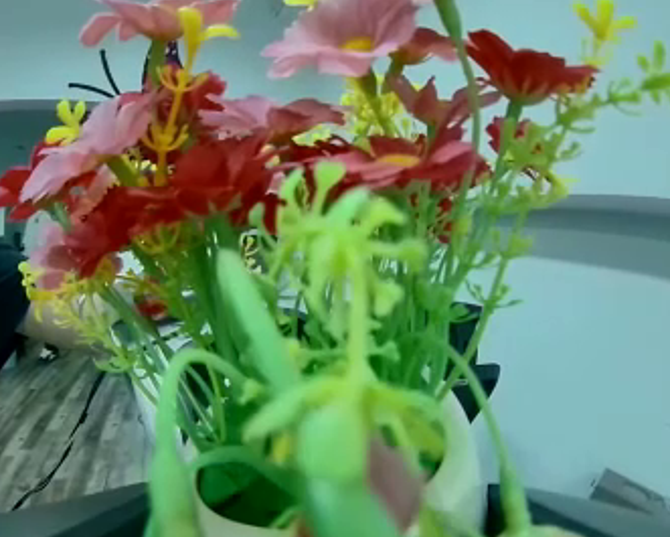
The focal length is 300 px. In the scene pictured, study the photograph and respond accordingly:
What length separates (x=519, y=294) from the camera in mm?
943

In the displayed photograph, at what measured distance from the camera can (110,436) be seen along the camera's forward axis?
1481 millimetres

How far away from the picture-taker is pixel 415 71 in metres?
1.342

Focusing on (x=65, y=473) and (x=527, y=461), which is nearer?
(x=527, y=461)

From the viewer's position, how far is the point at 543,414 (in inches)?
30.15

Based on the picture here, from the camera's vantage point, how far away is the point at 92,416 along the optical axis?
5.414 ft

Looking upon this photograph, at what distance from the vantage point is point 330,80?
2163 millimetres

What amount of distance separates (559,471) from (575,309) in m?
0.491

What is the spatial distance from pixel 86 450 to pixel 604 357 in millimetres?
2458

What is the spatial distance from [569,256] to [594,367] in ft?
1.106

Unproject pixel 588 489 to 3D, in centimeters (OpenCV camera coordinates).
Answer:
(72.5, 57.3, 56.3)

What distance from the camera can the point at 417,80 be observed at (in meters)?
1.327

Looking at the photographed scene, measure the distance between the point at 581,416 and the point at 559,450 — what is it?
0.421ft

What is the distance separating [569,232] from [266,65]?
7.856 ft

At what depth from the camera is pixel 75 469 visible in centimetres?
111.6

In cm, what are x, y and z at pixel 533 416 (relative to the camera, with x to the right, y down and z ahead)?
(63.9, 44.1, 79.2)

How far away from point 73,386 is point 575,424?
328.7 cm

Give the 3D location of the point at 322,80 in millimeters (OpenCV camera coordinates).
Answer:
(-89, -1461, 2281)

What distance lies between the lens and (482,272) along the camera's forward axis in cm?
108.8
